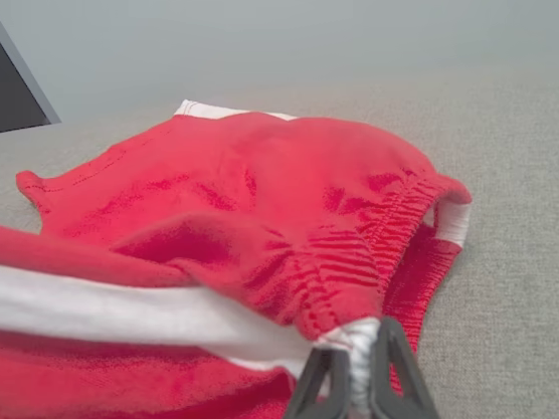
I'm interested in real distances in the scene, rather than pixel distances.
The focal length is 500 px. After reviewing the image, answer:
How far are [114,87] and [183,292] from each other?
0.765 metres

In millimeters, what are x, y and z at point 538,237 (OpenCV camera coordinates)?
(109, 12, 196)

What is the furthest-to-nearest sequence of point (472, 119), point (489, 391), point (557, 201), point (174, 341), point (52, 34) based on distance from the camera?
point (52, 34) > point (472, 119) > point (557, 201) > point (489, 391) > point (174, 341)

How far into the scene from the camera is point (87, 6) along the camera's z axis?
754 millimetres

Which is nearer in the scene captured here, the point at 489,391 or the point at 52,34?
the point at 489,391

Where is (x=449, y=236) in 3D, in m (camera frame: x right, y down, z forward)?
(0.069, 0.011, 0.194)

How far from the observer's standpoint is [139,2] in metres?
0.728

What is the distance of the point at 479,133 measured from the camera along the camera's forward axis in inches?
10.94

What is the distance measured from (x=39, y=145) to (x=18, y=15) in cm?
42.5

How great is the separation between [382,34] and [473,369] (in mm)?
567

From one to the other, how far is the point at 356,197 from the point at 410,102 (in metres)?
0.190

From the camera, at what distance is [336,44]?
2.216ft

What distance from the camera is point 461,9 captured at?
1.964 feet

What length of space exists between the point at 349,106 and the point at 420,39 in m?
0.338

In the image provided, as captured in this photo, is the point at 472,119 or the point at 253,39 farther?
the point at 253,39

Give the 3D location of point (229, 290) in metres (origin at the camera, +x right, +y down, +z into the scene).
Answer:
(-0.011, 0.019, 0.115)

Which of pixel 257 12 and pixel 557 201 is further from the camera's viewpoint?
pixel 257 12

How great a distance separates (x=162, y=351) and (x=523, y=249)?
0.146 meters

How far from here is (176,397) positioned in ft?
0.415

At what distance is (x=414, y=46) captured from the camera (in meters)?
0.641

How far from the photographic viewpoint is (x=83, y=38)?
0.789m

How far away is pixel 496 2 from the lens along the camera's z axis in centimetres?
58.0

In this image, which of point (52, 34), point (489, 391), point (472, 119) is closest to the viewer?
point (489, 391)
